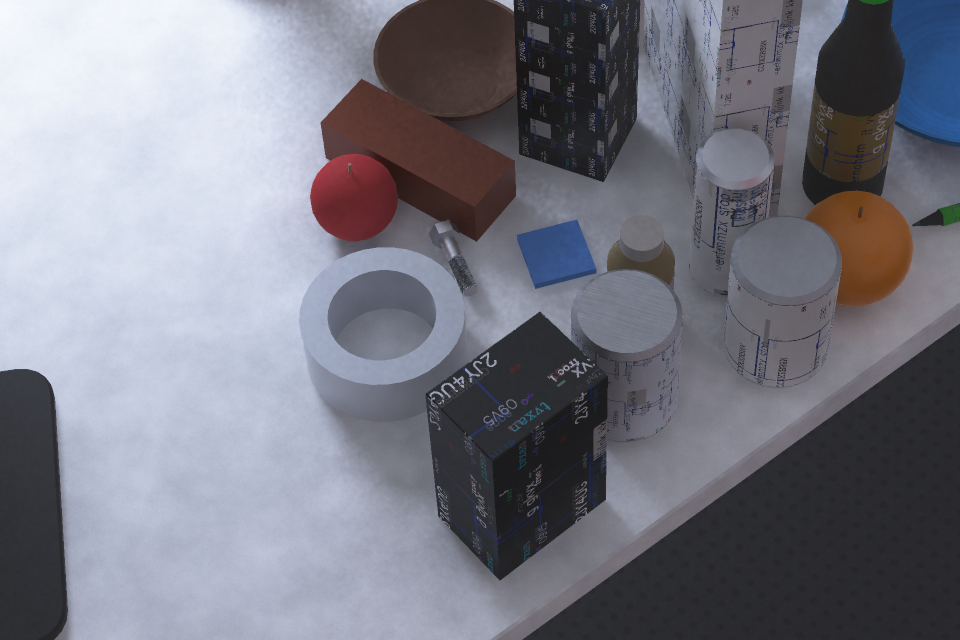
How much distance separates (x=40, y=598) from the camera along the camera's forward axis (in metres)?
1.525

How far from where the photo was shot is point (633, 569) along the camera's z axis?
2.431 metres

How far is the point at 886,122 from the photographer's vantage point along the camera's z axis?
160.9 cm

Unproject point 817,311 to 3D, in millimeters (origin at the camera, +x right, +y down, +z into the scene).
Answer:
(226, -6, 1533)

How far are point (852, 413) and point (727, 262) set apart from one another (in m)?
0.957

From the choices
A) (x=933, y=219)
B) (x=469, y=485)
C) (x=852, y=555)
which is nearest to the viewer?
(x=469, y=485)

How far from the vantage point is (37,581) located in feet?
5.025

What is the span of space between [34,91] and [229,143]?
0.542 ft

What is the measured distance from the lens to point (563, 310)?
165.0 centimetres

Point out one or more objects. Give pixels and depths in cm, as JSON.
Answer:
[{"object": "bolt", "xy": [453, 254], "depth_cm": 166.3}, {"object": "bowl", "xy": [449, 57], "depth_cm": 178.2}]

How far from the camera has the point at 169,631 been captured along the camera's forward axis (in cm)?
151.9

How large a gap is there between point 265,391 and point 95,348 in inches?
5.14

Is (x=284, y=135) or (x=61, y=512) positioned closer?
(x=61, y=512)

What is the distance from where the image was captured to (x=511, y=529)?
1487 mm

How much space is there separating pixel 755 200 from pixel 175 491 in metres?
0.444

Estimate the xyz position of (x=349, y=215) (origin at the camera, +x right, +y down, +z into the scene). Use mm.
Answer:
(-94, -75, 1649)

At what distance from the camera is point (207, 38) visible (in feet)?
5.928

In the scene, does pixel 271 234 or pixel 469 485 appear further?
pixel 271 234
